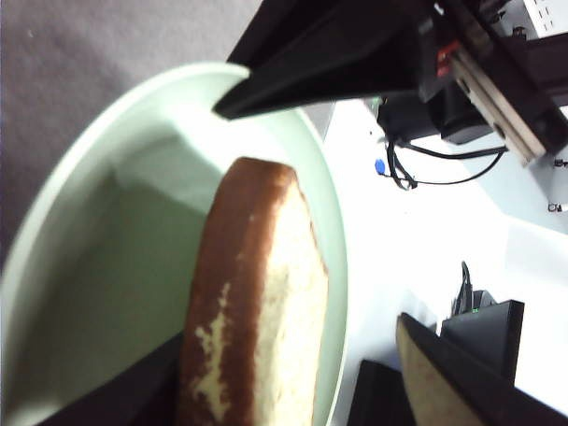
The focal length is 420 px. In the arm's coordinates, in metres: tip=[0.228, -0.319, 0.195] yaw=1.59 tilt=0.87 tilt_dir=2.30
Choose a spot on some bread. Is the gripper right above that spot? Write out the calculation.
Bread: pixel (253, 309)
Going straight down, the gripper lands at: (309, 326)
Gap right in the image ~ -0.037 m
Gap up in the image ~ 0.006 m
Image right, in the arm's axes = (cos(yaw), sin(yaw)) = (cos(1.59), sin(1.59)) = (-0.019, 1.000)
Image up, in the arm's axes = (-sin(yaw), cos(yaw)) = (-1.000, -0.019)
Move = gap right * image right + gap up * image up = -0.037 * (-0.019, 1.000) + 0.006 * (-1.000, -0.019) = (-0.005, -0.037) m
Target = tip + move = (0.228, -0.319) + (-0.005, -0.037) = (0.223, -0.356) m
Distance to move = sqrt((-0.005)**2 + (-0.037)**2) = 0.037 m
Lined up (within 0.02 m)? 0.037 >= 0.02, so no
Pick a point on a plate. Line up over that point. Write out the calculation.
Plate: pixel (113, 271)
Going straight down, the gripper lands at: (309, 326)
Gap right in the image ~ -0.038 m
Gap up in the image ~ 0.017 m
Image right, in the arm's axes = (cos(yaw), sin(yaw)) = (cos(1.59), sin(1.59)) = (-0.019, 1.000)
Image up, in the arm's axes = (-sin(yaw), cos(yaw)) = (-1.000, -0.019)
Move = gap right * image right + gap up * image up = -0.038 * (-0.019, 1.000) + 0.017 * (-1.000, -0.019) = (-0.016, -0.038) m
Target = tip + move = (0.228, -0.319) + (-0.016, -0.038) = (0.212, -0.357) m
Distance to move = sqrt((-0.016)**2 + (-0.038)**2) = 0.041 m
Lined up before the move (within 0.02 m)? 0.041 >= 0.02, so no
